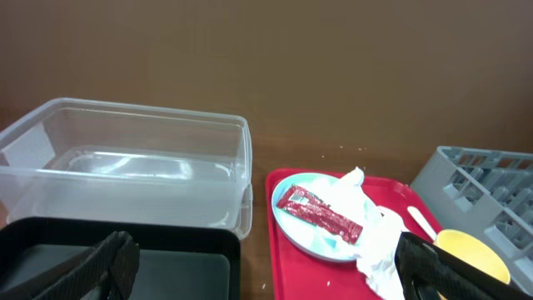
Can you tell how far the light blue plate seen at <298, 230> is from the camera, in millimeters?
Along the camera's viewing axis, the light blue plate seen at <298, 230> is 414 millimeters out.
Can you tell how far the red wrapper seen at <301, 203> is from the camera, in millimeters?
Along the camera's viewing axis, the red wrapper seen at <301, 203> is 436 millimeters out.
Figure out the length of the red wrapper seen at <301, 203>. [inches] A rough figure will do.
The real-world length of the red wrapper seen at <301, 203> comes to approximately 5 inches.
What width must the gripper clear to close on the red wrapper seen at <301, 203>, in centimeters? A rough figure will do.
Width-wise, the red wrapper seen at <301, 203> comes in at 4 centimeters.
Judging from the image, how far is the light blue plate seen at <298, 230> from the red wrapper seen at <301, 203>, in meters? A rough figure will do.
Taking depth into account, the light blue plate seen at <298, 230> and the red wrapper seen at <301, 203> are 0.04 meters apart.
